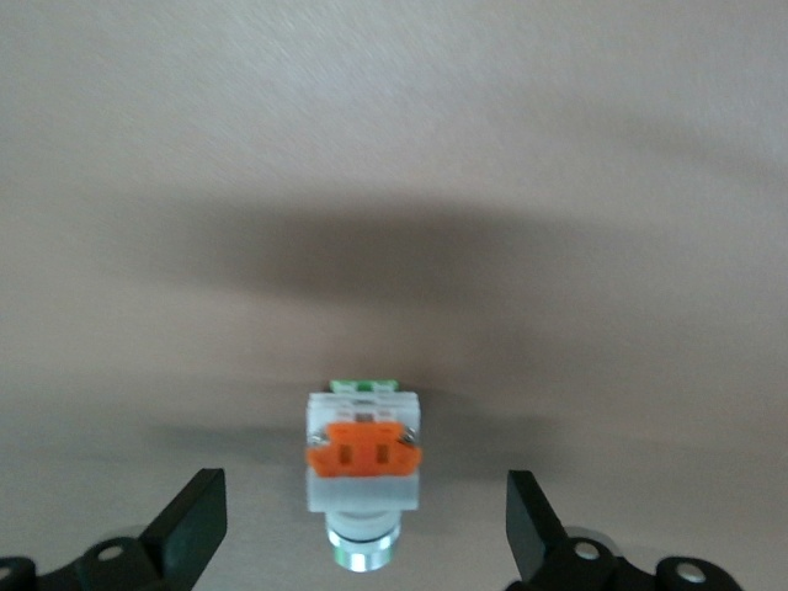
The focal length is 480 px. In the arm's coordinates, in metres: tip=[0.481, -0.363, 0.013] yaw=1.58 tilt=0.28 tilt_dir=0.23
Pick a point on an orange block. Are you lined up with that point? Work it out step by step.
Orange block: pixel (365, 453)
Spot straight below the gripper: (367, 481)
Offset right in the picture ≈ 0.000 m
Offset up in the picture ≈ 0.025 m
Picture right, in the arm's axes = (cos(yaw), sin(yaw)) = (cos(1.58), sin(1.58)) = (-0.009, 1.000)
Picture up, in the arm's axes = (-sin(yaw), cos(yaw)) = (-1.000, -0.009)
Move = offset right × picture right + offset up × picture up = 0.000 × (-0.009, 1.000) + 0.025 × (-1.000, -0.009) = (-0.025, 0.000) m
Goal = tip + move = (0.481, -0.363) + (-0.025, 0.000) = (0.456, -0.363) m
Distance to move = √((-0.025)² + 0.000²) = 0.025 m
Lined up (within 0.02 m)? 0.025 ≥ 0.02, so no
